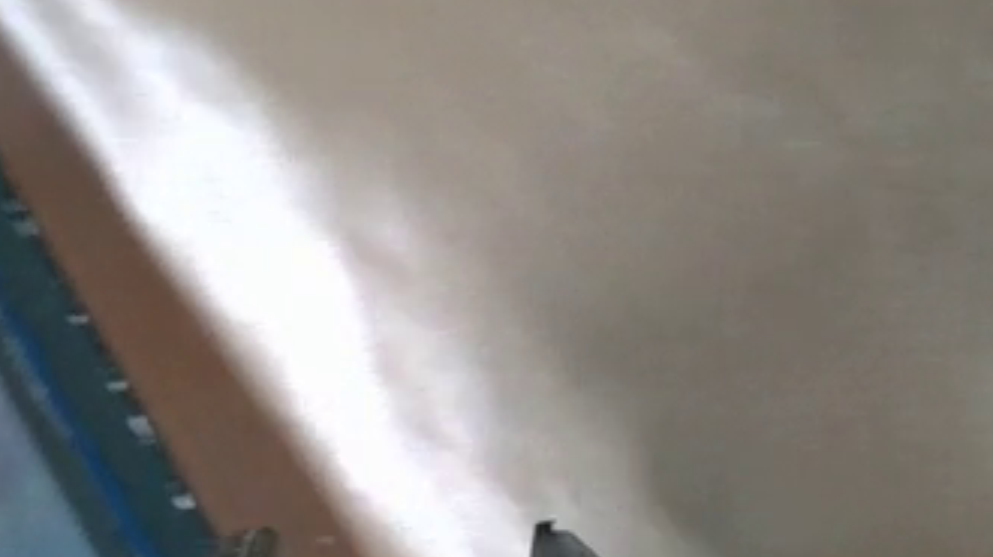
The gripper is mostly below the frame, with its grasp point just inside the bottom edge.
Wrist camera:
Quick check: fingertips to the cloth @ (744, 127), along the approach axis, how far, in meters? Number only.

0.018

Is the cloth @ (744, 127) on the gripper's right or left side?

right

